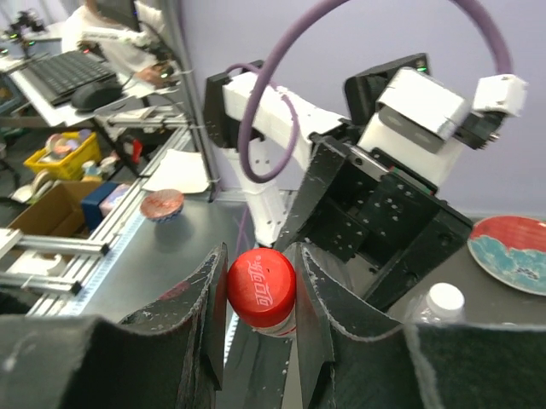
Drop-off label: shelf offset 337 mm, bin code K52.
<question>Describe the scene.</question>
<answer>A wrist camera looks past dark gripper fingers holding an object with a rounded red top over a grey table. Another black and white robot arm with a purple cable is in view, along with a patterned plate and a bottle. The left side shows a cluttered area with a keyboard, a yellow bin and a cardboard box.</answer>
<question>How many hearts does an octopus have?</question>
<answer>Three hearts.</answer>
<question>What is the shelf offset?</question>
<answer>The shelf offset is 337 mm.</answer>
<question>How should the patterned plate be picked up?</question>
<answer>Gently, by its rim.</answer>
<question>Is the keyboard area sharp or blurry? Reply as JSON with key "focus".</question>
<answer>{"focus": "blurry"}</answer>
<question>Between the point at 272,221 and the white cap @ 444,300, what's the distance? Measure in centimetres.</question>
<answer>30.1 centimetres</answer>
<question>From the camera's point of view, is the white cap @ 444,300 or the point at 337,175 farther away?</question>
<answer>The white cap @ 444,300</answer>
